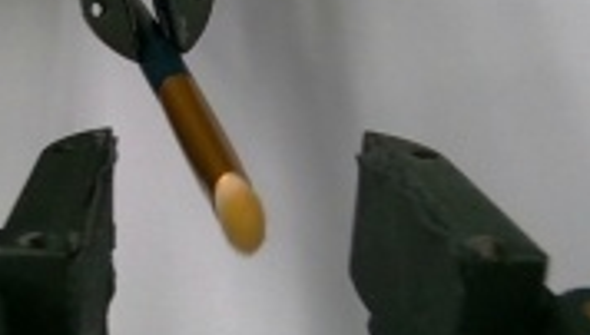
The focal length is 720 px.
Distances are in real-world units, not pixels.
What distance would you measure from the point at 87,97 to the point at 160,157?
0.118ft

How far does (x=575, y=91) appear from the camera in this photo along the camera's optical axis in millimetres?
243

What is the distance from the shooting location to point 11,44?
0.249 metres

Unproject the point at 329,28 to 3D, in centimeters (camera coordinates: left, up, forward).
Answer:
(-1.1, 4.9, 25.5)

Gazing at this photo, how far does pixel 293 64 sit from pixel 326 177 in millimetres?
44

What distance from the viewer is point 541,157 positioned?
23.1 cm

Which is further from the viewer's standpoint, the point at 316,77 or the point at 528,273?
the point at 316,77

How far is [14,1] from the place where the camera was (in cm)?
25.9

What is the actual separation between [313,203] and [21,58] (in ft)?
0.384

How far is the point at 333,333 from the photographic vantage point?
0.204 meters

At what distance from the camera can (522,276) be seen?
0.074 meters

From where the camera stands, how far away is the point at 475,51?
25.1cm

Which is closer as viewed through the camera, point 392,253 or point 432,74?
point 392,253

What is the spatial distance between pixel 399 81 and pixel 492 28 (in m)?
0.038

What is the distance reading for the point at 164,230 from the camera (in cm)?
21.7

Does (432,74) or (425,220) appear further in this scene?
(432,74)

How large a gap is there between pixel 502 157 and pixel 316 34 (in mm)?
73

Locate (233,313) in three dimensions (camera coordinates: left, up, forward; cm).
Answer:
(1.8, -4.1, 20.5)

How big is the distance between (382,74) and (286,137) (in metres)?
0.040

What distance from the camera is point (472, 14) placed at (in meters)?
0.258

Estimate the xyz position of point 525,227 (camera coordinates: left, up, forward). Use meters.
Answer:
(-0.064, -0.017, 0.220)
